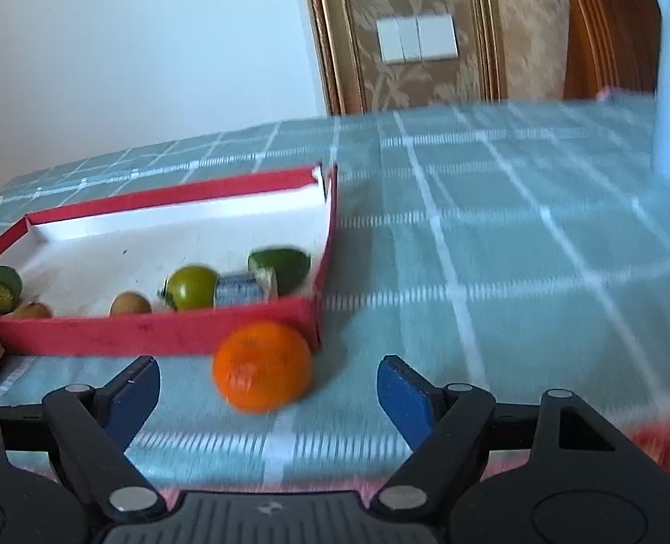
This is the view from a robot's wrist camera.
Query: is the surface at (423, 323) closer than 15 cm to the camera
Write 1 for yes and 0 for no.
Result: 0
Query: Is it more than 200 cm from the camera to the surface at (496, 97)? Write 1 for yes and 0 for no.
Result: 0
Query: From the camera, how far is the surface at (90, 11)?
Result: 74.7 cm
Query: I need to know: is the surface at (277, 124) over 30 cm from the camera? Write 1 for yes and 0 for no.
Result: 1
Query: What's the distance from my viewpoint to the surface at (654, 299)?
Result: 22.9 cm
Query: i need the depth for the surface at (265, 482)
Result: 17.0 cm
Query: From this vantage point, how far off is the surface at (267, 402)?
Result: 19.3 cm
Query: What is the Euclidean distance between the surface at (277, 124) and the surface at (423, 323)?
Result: 52.1 cm
